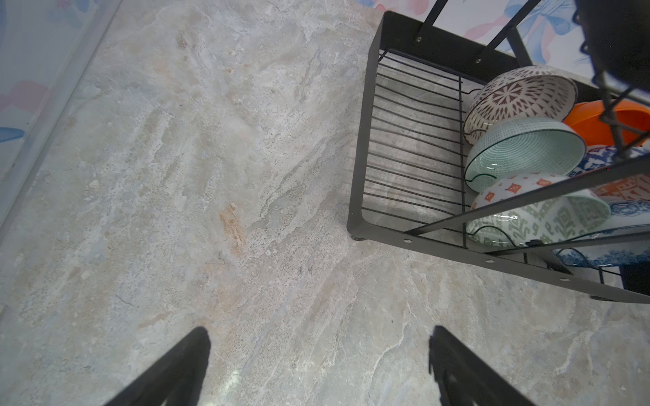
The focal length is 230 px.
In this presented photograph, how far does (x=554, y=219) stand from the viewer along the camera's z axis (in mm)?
274

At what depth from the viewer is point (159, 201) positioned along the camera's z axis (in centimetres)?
25.0

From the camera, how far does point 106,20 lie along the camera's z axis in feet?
0.969

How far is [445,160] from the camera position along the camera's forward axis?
1.106 feet

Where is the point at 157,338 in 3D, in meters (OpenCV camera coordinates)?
(-0.155, 0.117, 0.218)

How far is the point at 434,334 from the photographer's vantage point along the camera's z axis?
9.2 centimetres

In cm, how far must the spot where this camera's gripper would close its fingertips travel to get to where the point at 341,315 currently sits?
17.5

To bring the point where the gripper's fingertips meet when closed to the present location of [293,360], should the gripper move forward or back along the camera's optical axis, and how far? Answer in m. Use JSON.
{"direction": "forward", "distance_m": 0.141}

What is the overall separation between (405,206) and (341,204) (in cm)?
9.0

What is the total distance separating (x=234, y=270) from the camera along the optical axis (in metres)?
0.247

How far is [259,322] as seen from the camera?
0.781ft

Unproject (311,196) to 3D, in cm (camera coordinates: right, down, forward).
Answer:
(-1.1, -1.3, 28.5)

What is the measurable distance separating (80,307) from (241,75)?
0.299 meters

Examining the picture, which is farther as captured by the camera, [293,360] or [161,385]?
[293,360]

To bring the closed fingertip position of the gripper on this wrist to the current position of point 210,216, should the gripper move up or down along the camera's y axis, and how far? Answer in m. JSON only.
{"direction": "up", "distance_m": 0.042}

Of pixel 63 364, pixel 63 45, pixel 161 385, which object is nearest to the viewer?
pixel 161 385

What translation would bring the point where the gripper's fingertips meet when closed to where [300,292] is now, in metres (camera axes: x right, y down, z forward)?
(-0.021, 0.037, 0.159)

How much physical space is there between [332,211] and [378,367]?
0.170 metres

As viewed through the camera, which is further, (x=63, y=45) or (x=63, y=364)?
(x=63, y=45)

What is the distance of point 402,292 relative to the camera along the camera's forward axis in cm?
27.6

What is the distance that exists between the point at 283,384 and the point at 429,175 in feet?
0.987

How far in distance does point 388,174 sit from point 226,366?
280mm

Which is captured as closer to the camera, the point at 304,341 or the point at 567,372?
the point at 304,341

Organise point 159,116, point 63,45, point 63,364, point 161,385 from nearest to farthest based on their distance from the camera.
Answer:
point 161,385, point 63,364, point 159,116, point 63,45

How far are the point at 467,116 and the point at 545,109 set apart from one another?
9.6cm

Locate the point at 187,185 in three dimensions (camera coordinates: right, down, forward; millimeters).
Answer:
(-151, -24, 260)

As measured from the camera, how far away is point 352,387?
0.784 ft
